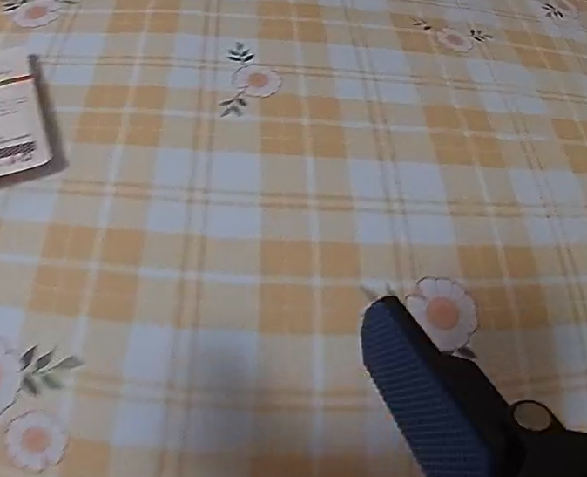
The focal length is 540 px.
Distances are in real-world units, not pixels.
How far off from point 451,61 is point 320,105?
121 mm

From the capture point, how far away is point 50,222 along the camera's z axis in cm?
24.9

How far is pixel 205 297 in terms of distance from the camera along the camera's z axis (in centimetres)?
24.3

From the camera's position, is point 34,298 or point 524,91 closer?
point 34,298

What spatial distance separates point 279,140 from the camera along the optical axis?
11.80 inches

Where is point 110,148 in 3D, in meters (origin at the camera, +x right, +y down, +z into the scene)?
(-0.100, -0.049, 0.280)

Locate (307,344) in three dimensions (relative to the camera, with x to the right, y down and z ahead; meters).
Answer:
(0.008, 0.047, 0.239)

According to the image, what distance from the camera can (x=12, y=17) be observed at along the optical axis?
33.3cm

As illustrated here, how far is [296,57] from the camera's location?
0.34 meters

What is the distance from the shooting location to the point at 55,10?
13.45 inches

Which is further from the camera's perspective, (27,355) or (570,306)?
(570,306)

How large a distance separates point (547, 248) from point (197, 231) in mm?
198

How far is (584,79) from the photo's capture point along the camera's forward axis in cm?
38.5

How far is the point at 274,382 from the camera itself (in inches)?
8.93

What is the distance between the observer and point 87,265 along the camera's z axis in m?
0.24

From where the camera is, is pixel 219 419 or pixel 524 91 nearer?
pixel 219 419

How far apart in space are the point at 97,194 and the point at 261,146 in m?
0.09

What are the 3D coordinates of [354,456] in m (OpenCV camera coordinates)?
(0.030, 0.092, 0.214)

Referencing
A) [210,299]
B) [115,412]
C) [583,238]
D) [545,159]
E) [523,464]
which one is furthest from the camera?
[545,159]

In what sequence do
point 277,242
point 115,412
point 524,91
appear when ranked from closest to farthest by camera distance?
point 115,412, point 277,242, point 524,91

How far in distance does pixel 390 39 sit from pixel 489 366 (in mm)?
238

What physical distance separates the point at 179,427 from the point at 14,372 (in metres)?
0.08

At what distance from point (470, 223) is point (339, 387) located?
4.70 inches
